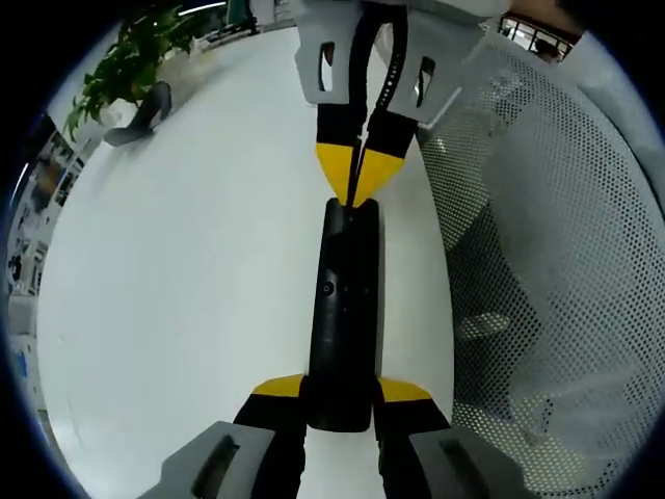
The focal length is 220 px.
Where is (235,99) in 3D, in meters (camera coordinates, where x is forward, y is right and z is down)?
(0.245, -0.177, -0.274)

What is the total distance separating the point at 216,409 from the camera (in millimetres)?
116

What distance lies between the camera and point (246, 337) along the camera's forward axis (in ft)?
0.45

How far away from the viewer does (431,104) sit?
0.241 feet

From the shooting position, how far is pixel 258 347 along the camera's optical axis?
13.3cm

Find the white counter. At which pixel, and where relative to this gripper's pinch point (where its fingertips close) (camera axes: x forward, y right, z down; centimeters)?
(187,270), offset (2.7, -13.0, -4.8)

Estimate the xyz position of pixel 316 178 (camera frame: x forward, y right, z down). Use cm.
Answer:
(17.8, -2.4, -7.7)

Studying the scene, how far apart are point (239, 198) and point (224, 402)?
0.17 m

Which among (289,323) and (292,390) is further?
(289,323)

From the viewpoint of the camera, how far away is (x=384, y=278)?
14.9cm

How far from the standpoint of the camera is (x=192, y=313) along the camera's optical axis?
0.14 m

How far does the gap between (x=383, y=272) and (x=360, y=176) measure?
68 millimetres

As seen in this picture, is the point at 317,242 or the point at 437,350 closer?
the point at 437,350

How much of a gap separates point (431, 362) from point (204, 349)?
16.3cm

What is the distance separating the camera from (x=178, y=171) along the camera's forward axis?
19.2 cm

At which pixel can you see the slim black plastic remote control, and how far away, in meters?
(343, 312), 0.119 meters

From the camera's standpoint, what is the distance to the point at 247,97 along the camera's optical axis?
243mm

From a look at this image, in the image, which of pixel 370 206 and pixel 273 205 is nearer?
pixel 370 206

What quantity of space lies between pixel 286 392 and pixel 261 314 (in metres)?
0.07
